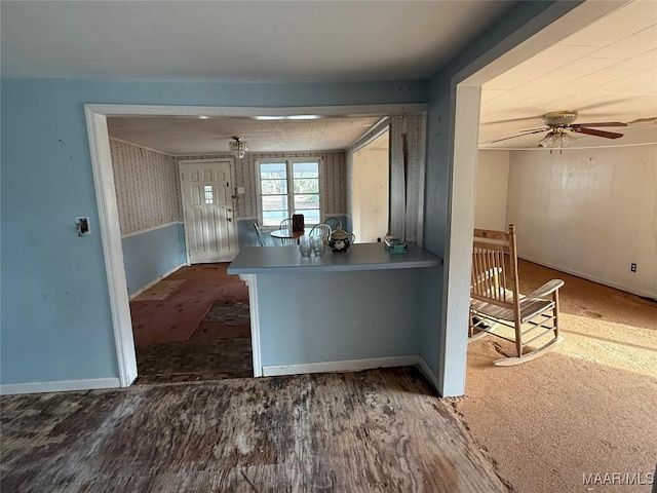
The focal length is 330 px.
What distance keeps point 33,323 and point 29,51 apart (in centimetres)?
168

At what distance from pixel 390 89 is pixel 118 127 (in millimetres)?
2833

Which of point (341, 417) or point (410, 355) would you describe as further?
point (410, 355)

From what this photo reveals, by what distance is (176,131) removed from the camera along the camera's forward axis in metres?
3.71

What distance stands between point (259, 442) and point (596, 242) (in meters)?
4.95

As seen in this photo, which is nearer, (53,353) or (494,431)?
(494,431)

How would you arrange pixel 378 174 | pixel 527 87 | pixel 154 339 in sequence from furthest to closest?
pixel 378 174
pixel 154 339
pixel 527 87

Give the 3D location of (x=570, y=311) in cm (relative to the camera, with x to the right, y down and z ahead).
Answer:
(258, 70, 357)

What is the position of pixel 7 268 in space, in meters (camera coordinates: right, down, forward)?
(-2.09, 0.14, 2.18)

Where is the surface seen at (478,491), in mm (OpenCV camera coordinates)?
(686, 1116, 1521)

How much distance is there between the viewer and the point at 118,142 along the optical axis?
13.8 ft

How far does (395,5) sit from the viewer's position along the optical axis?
1273 mm

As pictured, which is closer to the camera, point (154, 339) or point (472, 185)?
point (472, 185)

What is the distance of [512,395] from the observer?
2.20 metres

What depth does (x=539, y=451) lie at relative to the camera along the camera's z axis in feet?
5.72

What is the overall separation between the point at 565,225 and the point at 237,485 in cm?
546

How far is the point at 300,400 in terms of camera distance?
221cm

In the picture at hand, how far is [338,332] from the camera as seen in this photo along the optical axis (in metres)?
2.54

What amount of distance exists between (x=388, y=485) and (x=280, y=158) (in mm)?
5412

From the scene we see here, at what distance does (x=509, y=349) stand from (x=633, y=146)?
3.22 m

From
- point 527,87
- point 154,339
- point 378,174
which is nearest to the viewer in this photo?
point 527,87

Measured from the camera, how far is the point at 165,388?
7.75 feet

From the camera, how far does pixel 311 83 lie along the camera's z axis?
2.21 metres
